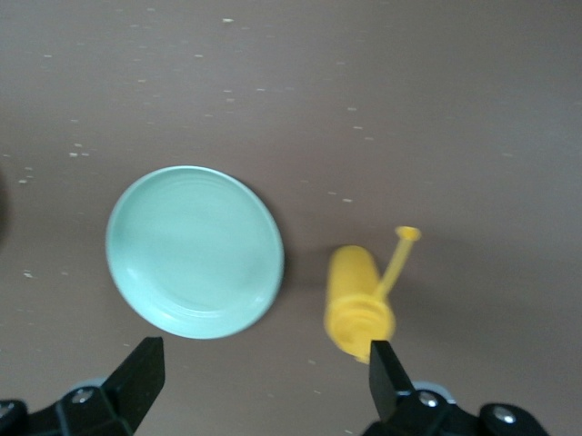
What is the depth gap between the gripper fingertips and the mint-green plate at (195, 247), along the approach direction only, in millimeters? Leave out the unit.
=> 245
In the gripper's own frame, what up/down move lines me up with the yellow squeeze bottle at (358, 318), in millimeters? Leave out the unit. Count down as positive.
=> 21
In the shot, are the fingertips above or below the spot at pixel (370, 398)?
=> above
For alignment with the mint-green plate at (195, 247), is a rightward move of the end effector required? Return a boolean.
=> false
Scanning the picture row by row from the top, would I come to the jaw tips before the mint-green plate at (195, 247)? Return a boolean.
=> false
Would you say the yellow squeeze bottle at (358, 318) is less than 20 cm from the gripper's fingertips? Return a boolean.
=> true
